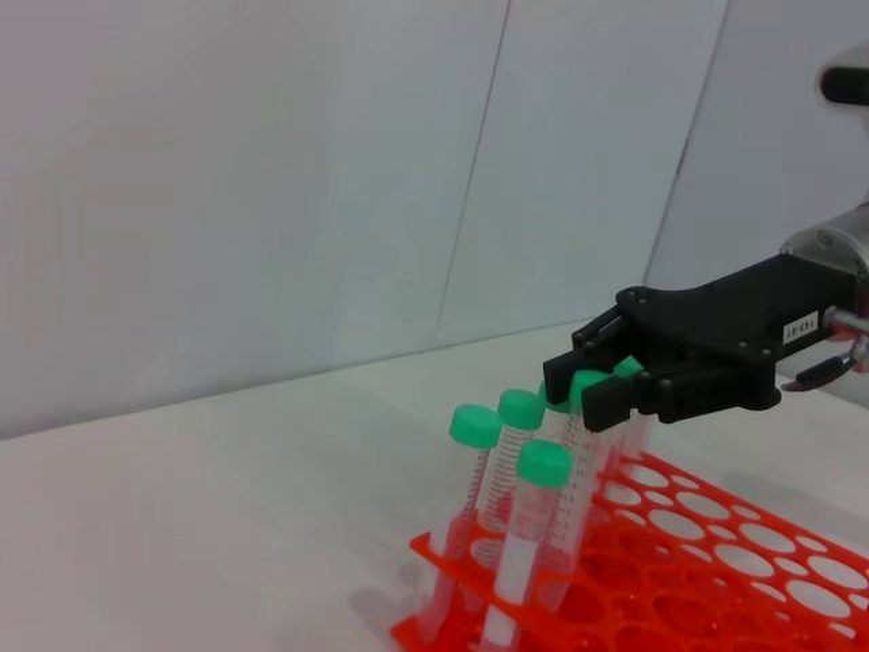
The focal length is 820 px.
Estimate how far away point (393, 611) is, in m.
0.406
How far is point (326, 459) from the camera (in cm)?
53.2
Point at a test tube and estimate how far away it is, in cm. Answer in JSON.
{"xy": [475, 428], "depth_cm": 33.9}
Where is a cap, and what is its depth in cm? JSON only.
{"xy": [545, 465], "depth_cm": 31.9}
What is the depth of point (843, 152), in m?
0.871
